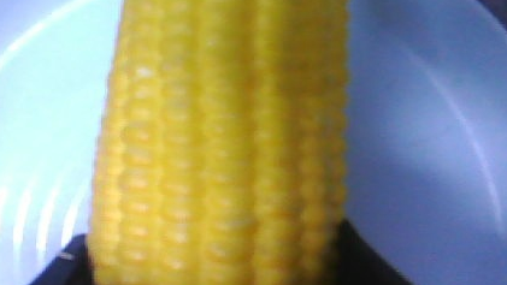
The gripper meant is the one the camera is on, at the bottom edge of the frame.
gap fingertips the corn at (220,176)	3 centimetres
